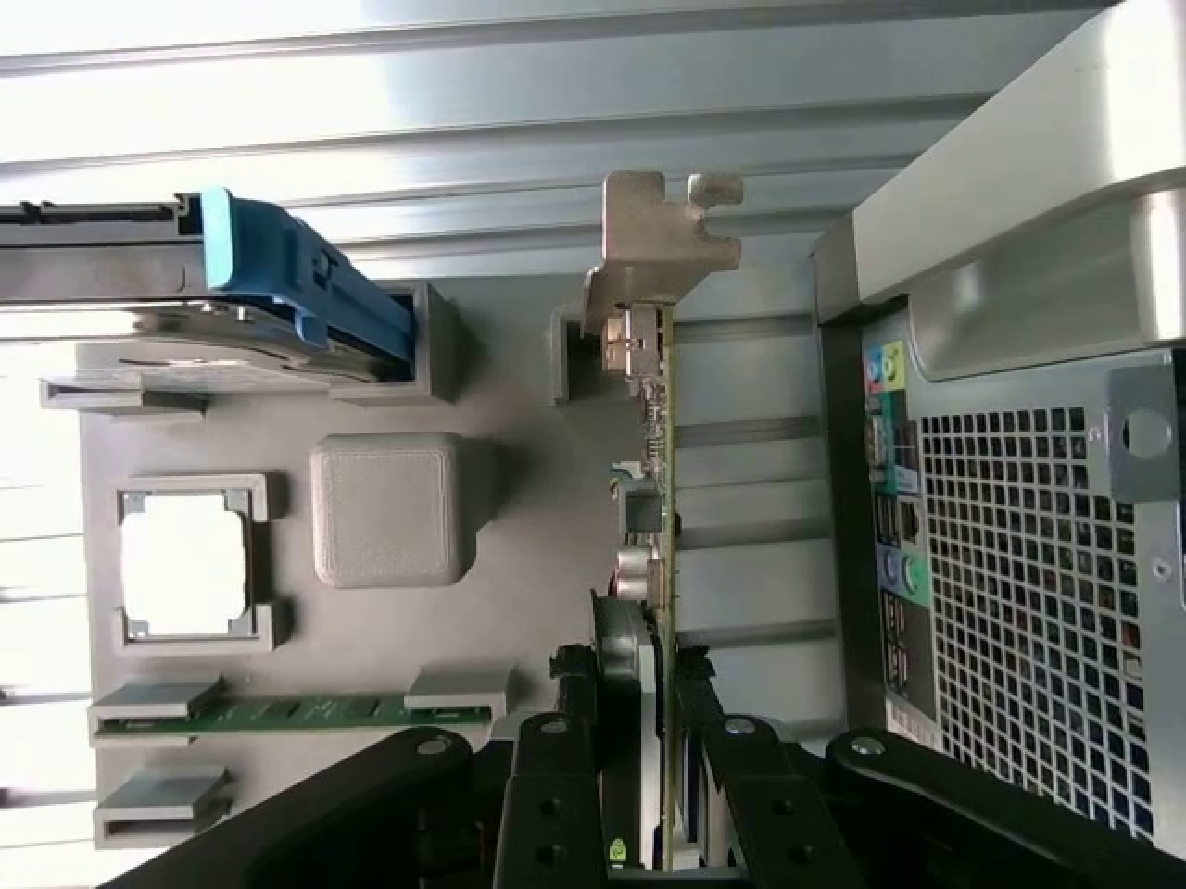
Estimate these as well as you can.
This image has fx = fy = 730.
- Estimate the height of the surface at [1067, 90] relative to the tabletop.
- 15.2 cm
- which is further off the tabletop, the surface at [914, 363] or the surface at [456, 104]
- The surface at [914, 363]
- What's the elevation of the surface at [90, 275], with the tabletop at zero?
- 15.3 cm
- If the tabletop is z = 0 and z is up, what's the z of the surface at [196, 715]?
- 2.1 cm
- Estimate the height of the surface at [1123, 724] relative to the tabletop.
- 13.2 cm
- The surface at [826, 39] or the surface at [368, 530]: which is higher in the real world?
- The surface at [368, 530]
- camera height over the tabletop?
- 27.9 cm
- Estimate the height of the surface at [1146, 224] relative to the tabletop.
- 15.6 cm
